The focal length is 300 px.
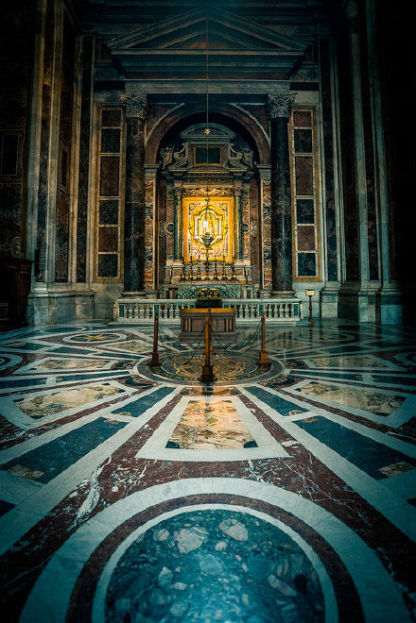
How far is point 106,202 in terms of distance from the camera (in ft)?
41.6

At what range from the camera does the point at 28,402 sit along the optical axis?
3.05 meters

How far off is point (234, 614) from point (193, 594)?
0.52 ft

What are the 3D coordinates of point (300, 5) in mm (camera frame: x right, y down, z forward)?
(3955, -13165, 12859)

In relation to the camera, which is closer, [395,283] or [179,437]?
[179,437]

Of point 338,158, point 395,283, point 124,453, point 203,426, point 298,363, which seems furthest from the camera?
point 338,158

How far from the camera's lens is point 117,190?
41.7 feet

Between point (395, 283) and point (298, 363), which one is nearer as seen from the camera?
point (298, 363)

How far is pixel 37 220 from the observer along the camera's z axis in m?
9.74

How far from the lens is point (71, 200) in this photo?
11758 millimetres

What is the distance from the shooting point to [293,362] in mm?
4758

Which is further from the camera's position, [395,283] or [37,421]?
[395,283]

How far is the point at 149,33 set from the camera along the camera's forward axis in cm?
1123

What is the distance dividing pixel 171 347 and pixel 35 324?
574cm

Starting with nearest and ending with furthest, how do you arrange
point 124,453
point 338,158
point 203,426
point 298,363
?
point 124,453 → point 203,426 → point 298,363 → point 338,158

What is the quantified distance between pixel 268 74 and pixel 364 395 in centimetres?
1365

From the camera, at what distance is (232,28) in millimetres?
11500

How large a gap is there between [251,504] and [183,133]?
16.0m

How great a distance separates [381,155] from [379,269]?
3.84 m

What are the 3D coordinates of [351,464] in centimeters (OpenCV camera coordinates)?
(93, 99, 194)

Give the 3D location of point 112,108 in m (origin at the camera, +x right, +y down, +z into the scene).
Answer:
(-4.06, -8.61, 12.66)

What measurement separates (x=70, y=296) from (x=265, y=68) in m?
11.7

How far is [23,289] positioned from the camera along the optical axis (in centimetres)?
907
